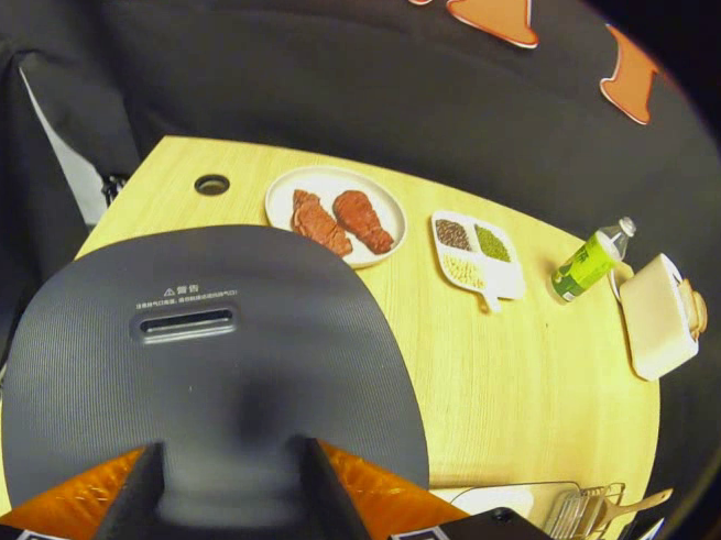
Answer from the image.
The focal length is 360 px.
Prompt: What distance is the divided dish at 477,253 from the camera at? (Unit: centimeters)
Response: 53.9 cm

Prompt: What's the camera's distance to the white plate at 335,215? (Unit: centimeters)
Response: 52.2 cm

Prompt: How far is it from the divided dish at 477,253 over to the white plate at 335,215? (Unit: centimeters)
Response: 23.1 cm

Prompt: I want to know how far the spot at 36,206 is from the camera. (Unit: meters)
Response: 0.633 m

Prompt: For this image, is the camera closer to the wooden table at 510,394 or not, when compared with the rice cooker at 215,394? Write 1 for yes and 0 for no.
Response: 0

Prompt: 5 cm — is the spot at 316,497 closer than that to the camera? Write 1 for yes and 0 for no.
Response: 0

